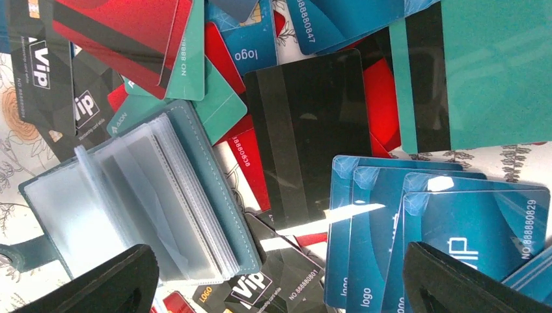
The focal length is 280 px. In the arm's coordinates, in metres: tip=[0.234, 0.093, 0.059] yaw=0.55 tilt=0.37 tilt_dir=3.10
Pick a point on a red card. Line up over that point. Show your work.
Red card: at (118, 96)
Spot straight below the gripper: (314, 203)
Error right in the picture: about -0.116 m
Error up in the picture: about 0.054 m
Picture right, in the arm's axes = (cos(yaw), sin(yaw)) = (cos(0.55), sin(0.55)) = (0.853, 0.523)
Picture up, in the arm's axes = (-sin(yaw), cos(yaw)) = (-0.523, 0.853)
Move = error right * picture right + error up * picture up = -0.116 * (0.853, 0.523) + 0.054 * (-0.523, 0.853) = (-0.127, -0.015) m
New position = tip + move = (0.234, 0.093) + (-0.127, -0.015) = (0.107, 0.078) m
Length of the move = sqrt((-0.127)^2 + (-0.015)^2) = 0.128 m
Lined up already (within 0.02 m)? 0.128 >= 0.02, so no
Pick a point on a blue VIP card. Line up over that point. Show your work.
Blue VIP card: at (248, 36)
Spot straight below the gripper: (314, 203)
Error right in the picture: about -0.031 m
Error up in the picture: about 0.080 m
Picture right, in the arm's axes = (cos(yaw), sin(yaw)) = (cos(0.55), sin(0.55)) = (0.853, 0.523)
Picture up, in the arm's axes = (-sin(yaw), cos(yaw)) = (-0.523, 0.853)
Move = error right * picture right + error up * picture up = -0.031 * (0.853, 0.523) + 0.080 * (-0.523, 0.853) = (-0.068, 0.052) m
New position = tip + move = (0.234, 0.093) + (-0.068, 0.052) = (0.166, 0.145) m
Length of the move = sqrt((-0.068)^2 + 0.052^2) = 0.086 m
Lined up already (within 0.02 m)? 0.086 >= 0.02, so no
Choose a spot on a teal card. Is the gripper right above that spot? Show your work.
Teal card: at (187, 83)
Spot straight below the gripper: (314, 203)
Error right in the picture: about -0.064 m
Error up in the picture: about 0.059 m
Picture right, in the arm's axes = (cos(yaw), sin(yaw)) = (cos(0.55), sin(0.55)) = (0.853, 0.523)
Picture up, in the arm's axes = (-sin(yaw), cos(yaw)) = (-0.523, 0.853)
Move = error right * picture right + error up * picture up = -0.064 * (0.853, 0.523) + 0.059 * (-0.523, 0.853) = (-0.085, 0.017) m
New position = tip + move = (0.234, 0.093) + (-0.085, 0.017) = (0.149, 0.110) m
Length of the move = sqrt((-0.085)^2 + 0.017^2) = 0.087 m
Lined up (within 0.02 m)? 0.087 >= 0.02, so no
